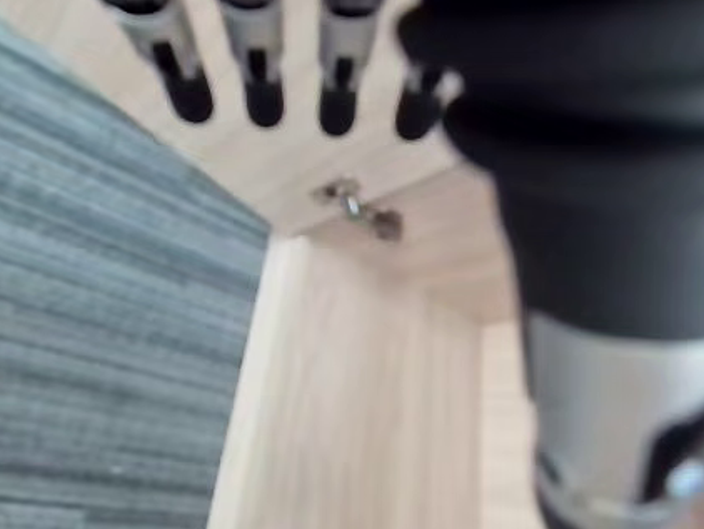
what is distance of point 182,74 to the camera
0.131 meters
what is distance of point 434,147 to the camera
0.388 meters
what is distance of point 521,414 to the camera
0.659 meters
what is distance of point 10,309 to the camera
0.411 meters
what is distance of point 4,299 to the camera
0.409 meters
what is distance of point 591,162 to the camera
0.042 meters
